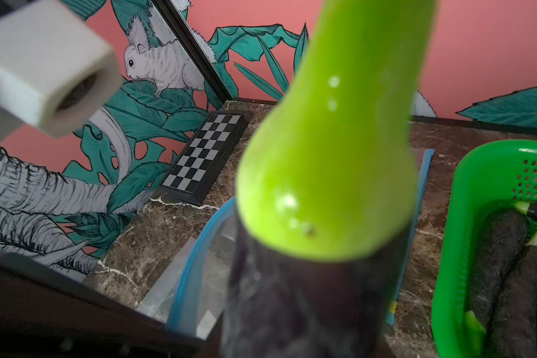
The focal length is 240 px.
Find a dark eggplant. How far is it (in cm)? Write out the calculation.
Position in the image: (506, 226)
Edges: (466, 329), (513, 210)
Size in the image = √((513 - 466)² + (329 - 210)²) = 128 px
True size ≈ 14.2 cm
Depth = focal length · true size / size in the image = 240 · 14.2 / 128 = 26.6 cm
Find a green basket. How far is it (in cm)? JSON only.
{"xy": [508, 170], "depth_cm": 29.8}
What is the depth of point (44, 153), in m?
0.489
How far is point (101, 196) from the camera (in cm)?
58.1
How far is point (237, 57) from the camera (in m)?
0.649
